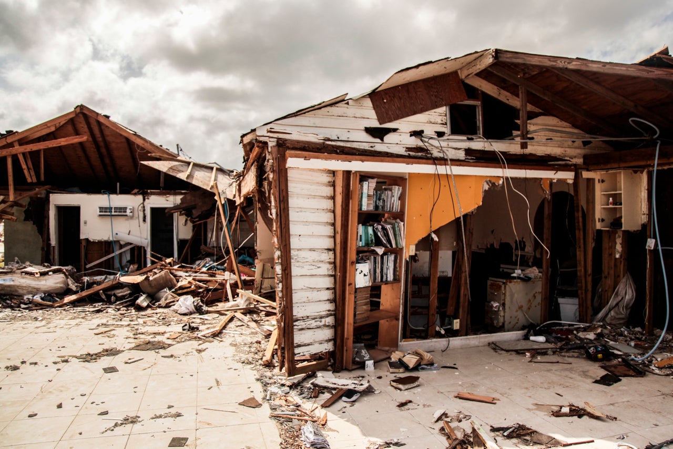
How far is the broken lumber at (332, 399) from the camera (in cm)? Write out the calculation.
Endpoints: (323, 407), (344, 388)
Physical span ≈ 32.8 cm
Apparent span = √((344 − 323)² + (407 − 388)²) = 28 px
Focal length ≈ 410 px
Distance = focal length × physical span / apparent span = 410 × 32.8 / 28 = 480.3 cm
